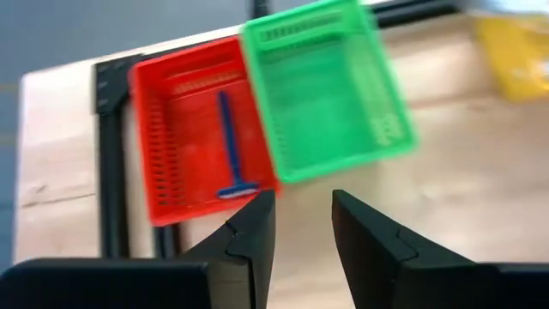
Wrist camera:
If the green bin near <330, 94> were picked up and set down at the red bin near <185, 136>, which way would it have moved across the image: left or right?
Options: right | left
-> left
Looking at this image, if the gripper moves 33 centimetres forward, will the fingertips travel beyond the red bin near <185, 136>?
Options: Yes | No
-> Yes
